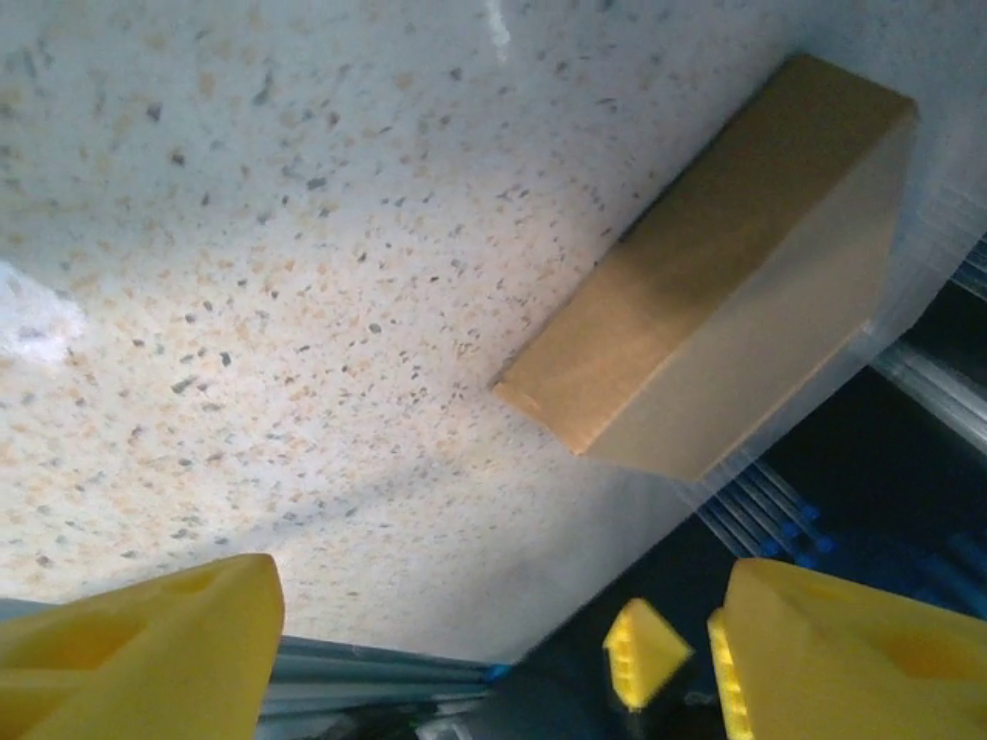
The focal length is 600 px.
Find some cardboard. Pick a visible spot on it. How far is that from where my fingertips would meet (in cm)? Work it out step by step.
Where the fingertips would meet: at (501, 589), depth ≈ 9.3 cm
Cardboard: at (745, 278), depth ≈ 18.2 cm
Forward = object depth - fingertip depth = 18.2 - 9.3 = 8.9 cm
Right of the fingertips ≈ 7.5 cm
Down from the fingertips ≈ -6.2 cm
Straight-line distance = √(forward² + right² + down²) = √(8.9² + 7.5² + (-6.2)²) = 13.2 cm
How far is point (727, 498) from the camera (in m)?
0.83
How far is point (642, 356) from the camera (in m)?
0.19
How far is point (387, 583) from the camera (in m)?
0.29
